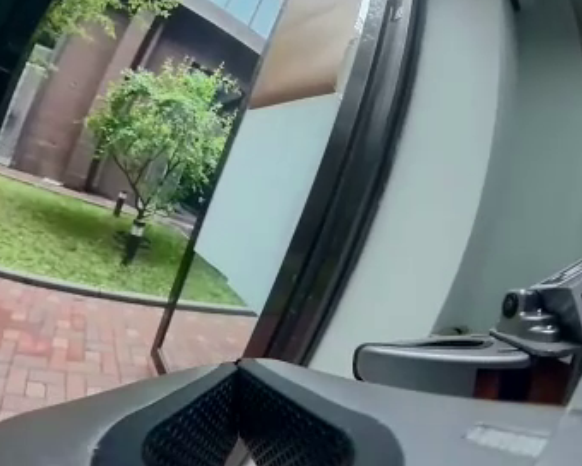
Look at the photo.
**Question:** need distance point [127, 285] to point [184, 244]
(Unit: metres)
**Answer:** about 2.357m

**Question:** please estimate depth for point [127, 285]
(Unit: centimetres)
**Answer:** about 205.9cm

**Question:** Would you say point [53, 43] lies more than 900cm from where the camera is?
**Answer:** no

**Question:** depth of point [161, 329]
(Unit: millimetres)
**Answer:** about 1312mm

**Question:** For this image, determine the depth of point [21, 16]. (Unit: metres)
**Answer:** about 0.154m

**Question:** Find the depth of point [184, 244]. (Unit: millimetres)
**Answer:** about 4361mm

